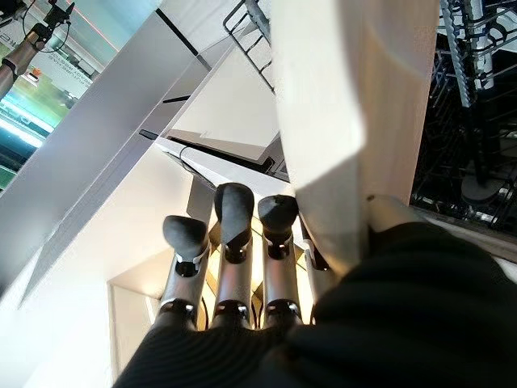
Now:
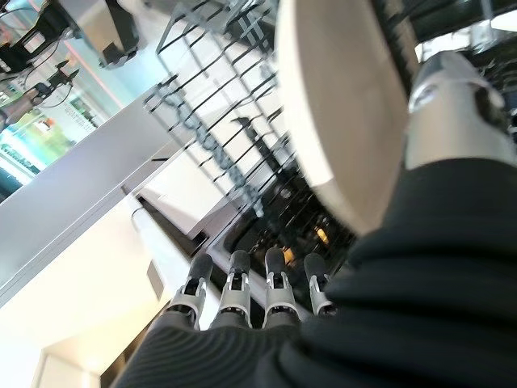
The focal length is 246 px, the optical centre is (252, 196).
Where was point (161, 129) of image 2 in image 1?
[167, 67]
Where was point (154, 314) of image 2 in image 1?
hidden
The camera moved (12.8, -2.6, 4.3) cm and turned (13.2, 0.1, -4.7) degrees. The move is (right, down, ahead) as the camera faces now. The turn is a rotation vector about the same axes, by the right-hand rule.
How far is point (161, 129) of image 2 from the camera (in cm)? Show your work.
Match in image 1: (167, 67)
Lens distortion: small
Without the rotation = (167, 67) rotated by (-13.2, -0.1, 4.7) degrees = (182, 127)
Parallax in x = 182 − 161 = 21 px
Pixels from centre = 182 − 252 = -70 px
Depth = (focal length × move right − pixels from centre × move ahead) / parallax = (246 × 12.8 − (-70) × 4.3) / 21 = (3148.8 − (-301)) / 21 = 3449.8 / 21 = 164.3 cm
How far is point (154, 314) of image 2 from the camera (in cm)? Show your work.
Match in image 1: hidden, so can't triangulate
Estimated depth ≈ 116.0 cm
